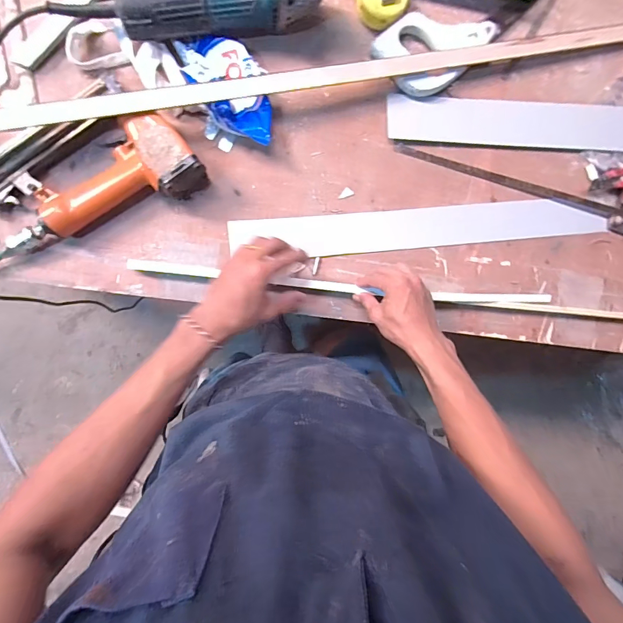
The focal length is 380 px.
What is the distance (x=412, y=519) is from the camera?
0.249 meters

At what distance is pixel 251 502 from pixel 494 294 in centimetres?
46.3

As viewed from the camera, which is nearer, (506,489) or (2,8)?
(506,489)

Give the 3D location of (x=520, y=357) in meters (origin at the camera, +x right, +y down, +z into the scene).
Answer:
(0.841, 0.183, 1.542)

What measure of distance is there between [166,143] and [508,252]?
491 mm

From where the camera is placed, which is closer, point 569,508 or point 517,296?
point 517,296

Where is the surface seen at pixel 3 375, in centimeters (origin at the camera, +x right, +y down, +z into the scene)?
(-104.5, 21.5, 128.0)

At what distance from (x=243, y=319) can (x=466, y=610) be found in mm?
302

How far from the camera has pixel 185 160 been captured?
444 mm

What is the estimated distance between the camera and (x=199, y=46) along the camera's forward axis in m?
0.476

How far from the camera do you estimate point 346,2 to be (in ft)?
1.671

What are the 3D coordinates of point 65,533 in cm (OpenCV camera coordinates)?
(-19.8, 17.8, 30.6)

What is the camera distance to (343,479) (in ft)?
0.872

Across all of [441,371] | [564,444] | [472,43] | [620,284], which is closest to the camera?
[441,371]

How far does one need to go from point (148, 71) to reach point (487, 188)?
1.570 ft

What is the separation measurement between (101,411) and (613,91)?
2.599 feet

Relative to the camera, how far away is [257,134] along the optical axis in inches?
18.96

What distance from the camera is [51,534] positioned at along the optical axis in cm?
29.3

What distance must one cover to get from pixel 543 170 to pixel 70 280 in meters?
0.685

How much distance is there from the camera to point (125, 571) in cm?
19.8

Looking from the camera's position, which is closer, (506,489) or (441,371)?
(506,489)

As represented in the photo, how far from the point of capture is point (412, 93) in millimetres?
522

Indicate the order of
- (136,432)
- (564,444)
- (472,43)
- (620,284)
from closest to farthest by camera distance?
(136,432) < (472,43) < (620,284) < (564,444)
